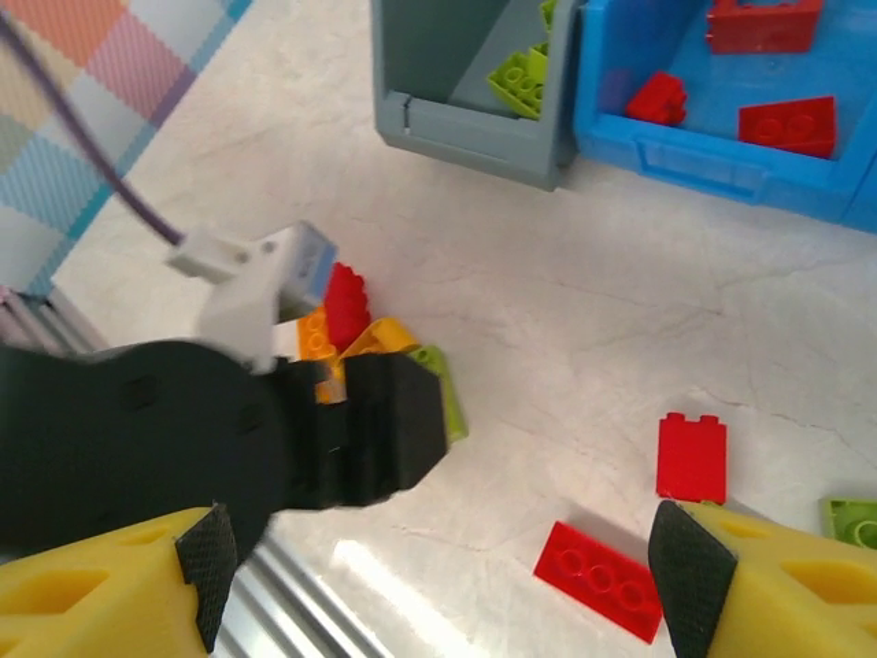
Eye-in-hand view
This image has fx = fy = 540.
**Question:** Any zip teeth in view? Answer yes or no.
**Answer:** no

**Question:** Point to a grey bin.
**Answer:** (466, 130)

